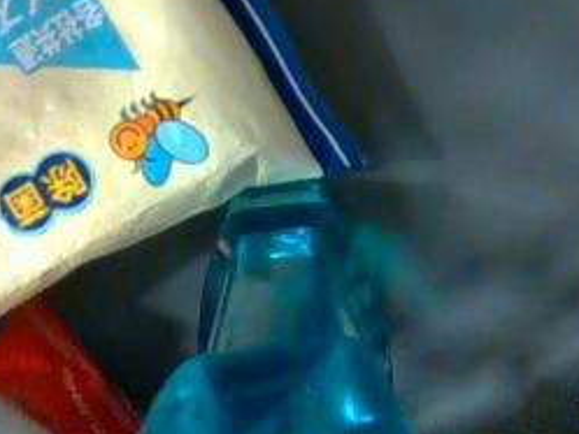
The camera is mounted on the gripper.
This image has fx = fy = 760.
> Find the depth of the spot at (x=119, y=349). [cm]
18.8 cm
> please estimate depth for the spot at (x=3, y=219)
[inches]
6.1 in
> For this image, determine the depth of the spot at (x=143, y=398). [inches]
7.5 in
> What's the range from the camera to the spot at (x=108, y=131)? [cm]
15.2 cm
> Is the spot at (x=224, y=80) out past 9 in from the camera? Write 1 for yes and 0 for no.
0
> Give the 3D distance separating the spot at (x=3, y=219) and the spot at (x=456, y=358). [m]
0.112 m
